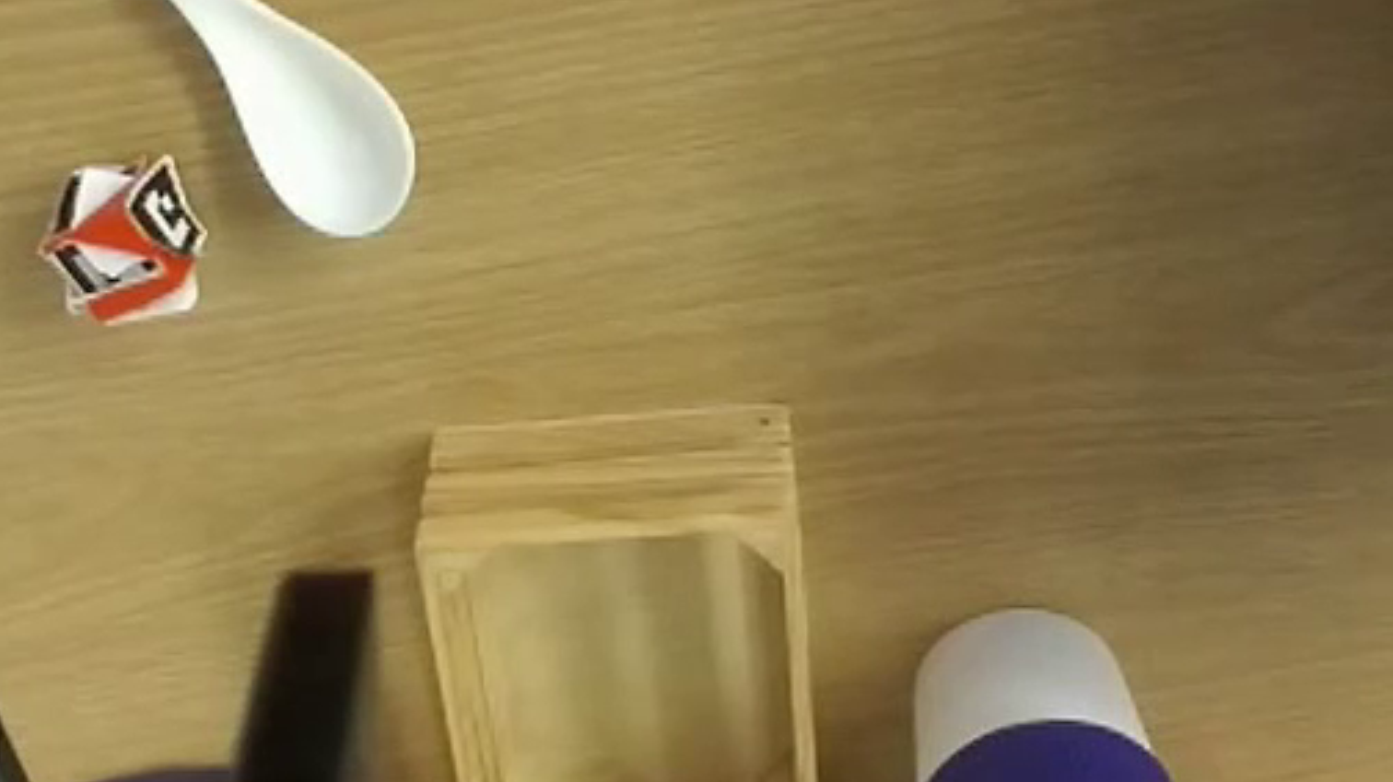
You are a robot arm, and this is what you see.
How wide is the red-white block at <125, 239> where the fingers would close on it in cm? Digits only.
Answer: 4.5
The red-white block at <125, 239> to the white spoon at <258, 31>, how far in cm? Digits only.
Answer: 7.0
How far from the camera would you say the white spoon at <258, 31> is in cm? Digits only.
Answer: 54.7
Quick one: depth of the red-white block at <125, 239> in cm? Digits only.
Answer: 56.5
